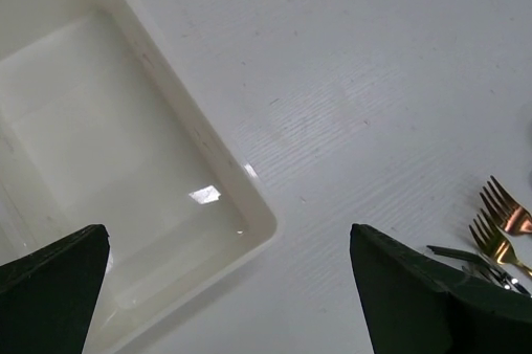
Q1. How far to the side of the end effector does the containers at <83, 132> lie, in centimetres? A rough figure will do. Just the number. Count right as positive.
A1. -13

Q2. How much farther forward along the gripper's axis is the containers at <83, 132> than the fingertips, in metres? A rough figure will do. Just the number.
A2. 0.17

